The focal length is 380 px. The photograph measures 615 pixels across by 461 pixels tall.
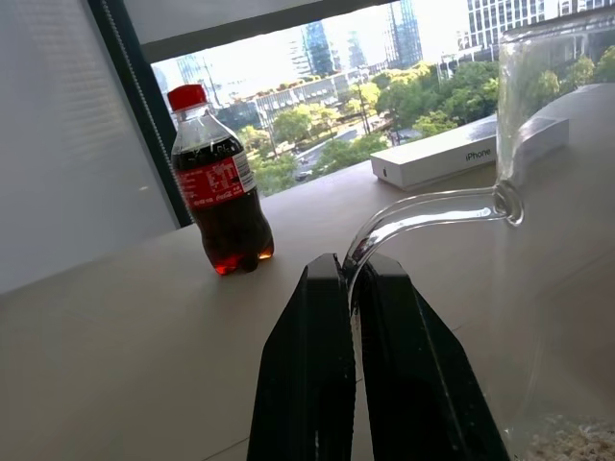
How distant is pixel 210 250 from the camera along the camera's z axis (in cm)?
32.6

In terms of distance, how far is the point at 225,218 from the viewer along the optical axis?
0.314m

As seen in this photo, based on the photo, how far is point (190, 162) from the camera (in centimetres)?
29.8

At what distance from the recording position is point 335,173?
0.578m

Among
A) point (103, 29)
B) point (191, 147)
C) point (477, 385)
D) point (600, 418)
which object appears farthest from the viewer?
point (103, 29)

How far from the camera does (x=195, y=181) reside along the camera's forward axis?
0.301 m

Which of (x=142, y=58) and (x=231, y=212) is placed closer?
(x=231, y=212)

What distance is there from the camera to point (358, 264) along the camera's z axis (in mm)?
87

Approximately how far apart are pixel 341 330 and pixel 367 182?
0.429m

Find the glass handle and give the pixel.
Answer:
(423,216)

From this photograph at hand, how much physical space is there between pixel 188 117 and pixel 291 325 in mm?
274

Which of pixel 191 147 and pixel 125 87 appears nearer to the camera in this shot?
pixel 191 147

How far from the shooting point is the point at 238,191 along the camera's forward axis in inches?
12.35

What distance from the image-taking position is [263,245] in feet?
1.107

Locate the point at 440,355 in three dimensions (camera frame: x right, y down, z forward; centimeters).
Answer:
(2.2, 2.1, 6.3)

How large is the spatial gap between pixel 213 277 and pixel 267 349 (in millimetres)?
269

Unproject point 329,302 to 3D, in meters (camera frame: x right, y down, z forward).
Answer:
(0.004, 0.013, 0.072)

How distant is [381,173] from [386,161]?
30 mm
